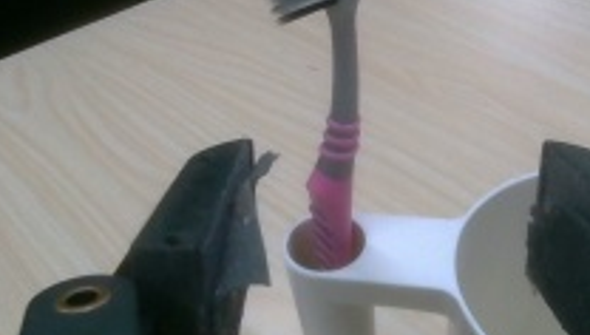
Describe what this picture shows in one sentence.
A pink and grey toothbrush stands in a white holder on a light wood-grain surface, with dark gripper jaws on either side.
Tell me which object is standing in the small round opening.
A pink and grey toothbrush
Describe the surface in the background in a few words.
A light wood-grain surface
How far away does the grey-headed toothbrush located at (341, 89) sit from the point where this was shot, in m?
about 0.133 metres
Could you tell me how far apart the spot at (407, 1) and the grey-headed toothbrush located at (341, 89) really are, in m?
about 0.354 metres
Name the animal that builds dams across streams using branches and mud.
The beaver
